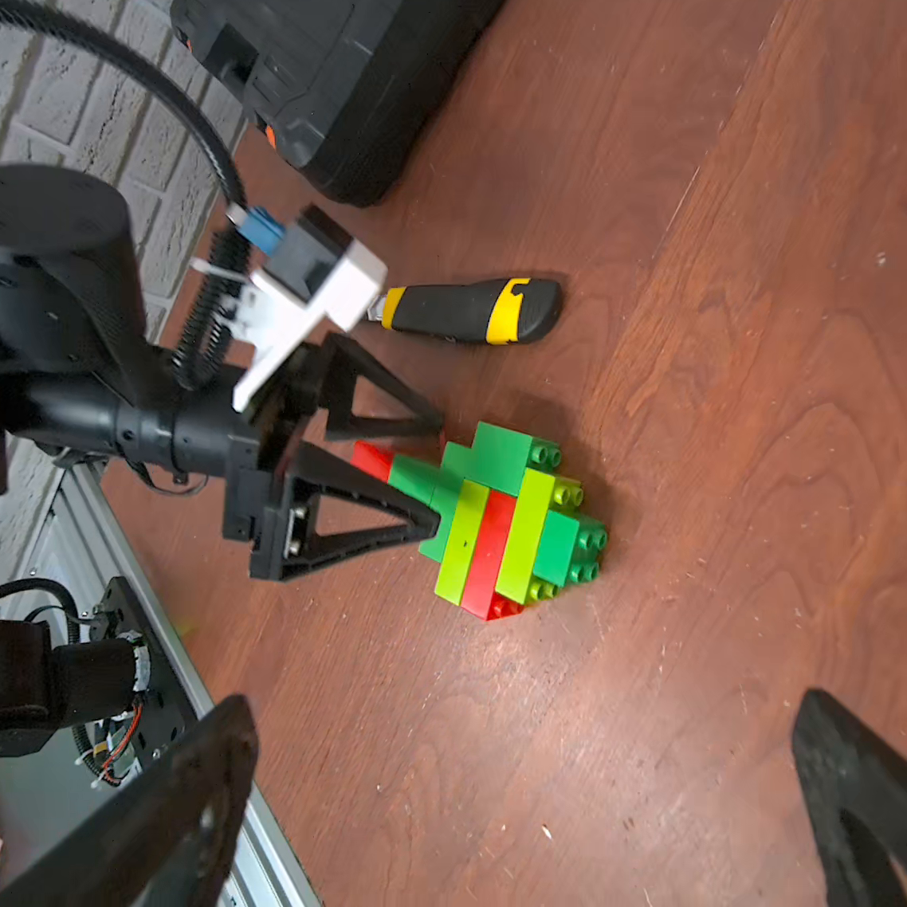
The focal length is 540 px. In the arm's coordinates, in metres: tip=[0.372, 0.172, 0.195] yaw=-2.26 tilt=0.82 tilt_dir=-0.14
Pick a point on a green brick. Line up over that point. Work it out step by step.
Green brick: pixel (471, 496)
Where the gripper would land: (722, 612)
Offset right in the image ≈ -0.126 m
Offset up in the image ≈ 0.052 m
Image right, in the arm's axes = (cos(yaw), sin(yaw)) = (cos(-2.26), sin(-2.26)) = (-0.636, -0.772)
Image up, in the arm's axes = (-sin(yaw), cos(yaw)) = (0.772, -0.636)
Move = offset right × image right + offset up × image up = -0.126 × (-0.636, -0.772) + 0.052 × (0.772, -0.636) = (0.120, 0.064) m
New position = tip + move = (0.372, 0.172) + (0.120, 0.064) = (0.492, 0.236) m
Distance to move = √(0.120² + 0.064²) = 0.136 m
Lined up already (within 0.02 m)? 0.136 ≥ 0.02, so no
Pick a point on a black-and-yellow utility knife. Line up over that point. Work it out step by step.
Black-and-yellow utility knife: pixel (498, 311)
Where the gripper would land: (722, 612)
Offset right in the image ≈ -0.118 m
Offset up in the image ≈ 0.158 m
Image right, in the arm's axes = (cos(yaw), sin(yaw)) = (cos(-2.26), sin(-2.26)) = (-0.636, -0.772)
Image up, in the arm's axes = (-sin(yaw), cos(yaw)) = (0.772, -0.636)
Move = offset right × image right + offset up × image up = -0.118 × (-0.636, -0.772) + 0.158 × (0.772, -0.636) = (0.197, -0.009) m
New position = tip + move = (0.372, 0.172) + (0.197, -0.009) = (0.569, 0.163) m
Distance to move = √(0.197² + (-0.009)²) = 0.197 m
Lined up already (within 0.02 m)? 0.197 ≥ 0.02, so no
